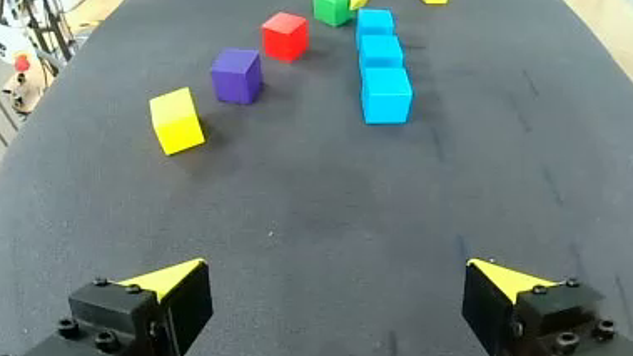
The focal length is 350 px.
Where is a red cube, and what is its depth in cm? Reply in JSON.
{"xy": [284, 32], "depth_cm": 28.2}
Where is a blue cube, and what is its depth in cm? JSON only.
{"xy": [384, 86], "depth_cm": 24.2}
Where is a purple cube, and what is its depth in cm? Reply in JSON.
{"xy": [236, 69], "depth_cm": 24.4}
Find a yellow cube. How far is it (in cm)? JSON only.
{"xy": [174, 116], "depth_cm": 21.0}
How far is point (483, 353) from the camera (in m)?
0.151
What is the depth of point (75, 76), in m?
0.285
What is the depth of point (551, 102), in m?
0.290
